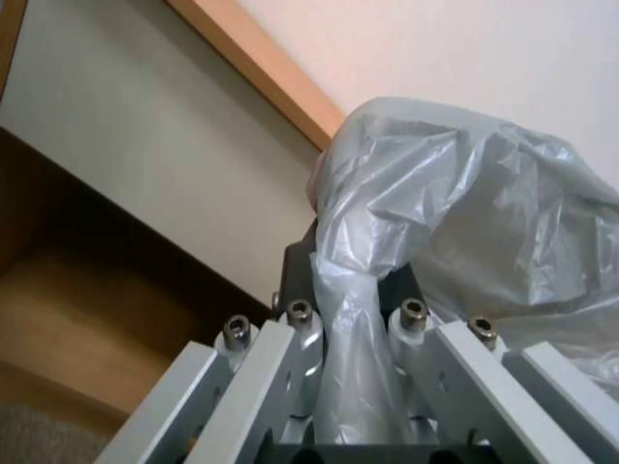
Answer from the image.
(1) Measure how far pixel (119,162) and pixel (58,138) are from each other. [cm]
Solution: Close to 4.8 centimetres.
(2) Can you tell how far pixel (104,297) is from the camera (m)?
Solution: I'd say 0.473 metres.
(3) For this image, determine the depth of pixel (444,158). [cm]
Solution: About 13.4 centimetres from the camera.
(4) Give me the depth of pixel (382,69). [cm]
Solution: 59.0 centimetres, roughly.
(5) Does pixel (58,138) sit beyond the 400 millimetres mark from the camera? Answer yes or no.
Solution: no
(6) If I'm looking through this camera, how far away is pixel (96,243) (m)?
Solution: That's 0.517 metres.
